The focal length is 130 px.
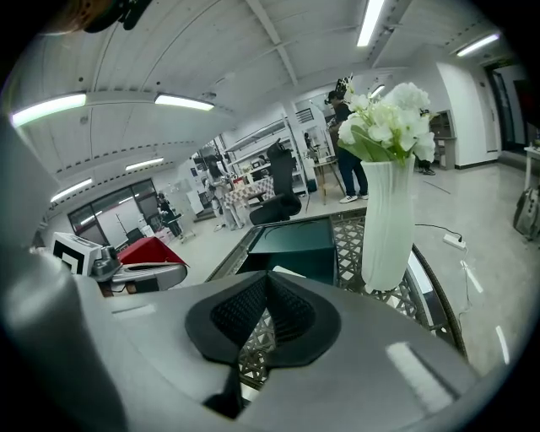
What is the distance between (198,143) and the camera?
4020 mm

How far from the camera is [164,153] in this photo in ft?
11.049

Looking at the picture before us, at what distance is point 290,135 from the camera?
261.9cm

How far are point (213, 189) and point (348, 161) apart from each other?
2.309m

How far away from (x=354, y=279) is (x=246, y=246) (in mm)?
430

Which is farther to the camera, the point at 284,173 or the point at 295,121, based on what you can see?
the point at 295,121

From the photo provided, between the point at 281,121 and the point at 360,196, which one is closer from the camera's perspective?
the point at 360,196

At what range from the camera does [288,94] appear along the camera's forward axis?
2536mm

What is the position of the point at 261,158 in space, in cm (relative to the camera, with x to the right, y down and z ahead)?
(-18.4, -139.7, 325.5)

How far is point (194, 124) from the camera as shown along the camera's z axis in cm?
282.7

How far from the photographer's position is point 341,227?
41.6 centimetres

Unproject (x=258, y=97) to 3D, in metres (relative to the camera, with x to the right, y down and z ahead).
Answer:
(-0.251, -3.029, 2.746)

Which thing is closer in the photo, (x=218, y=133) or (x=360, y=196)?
(x=360, y=196)

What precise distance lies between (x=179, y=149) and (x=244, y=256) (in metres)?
5.020

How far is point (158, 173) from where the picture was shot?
13.750 feet

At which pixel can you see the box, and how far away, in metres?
[296,240], 0.332 metres

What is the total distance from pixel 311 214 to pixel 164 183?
5.683 meters

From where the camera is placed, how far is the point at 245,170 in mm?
1965
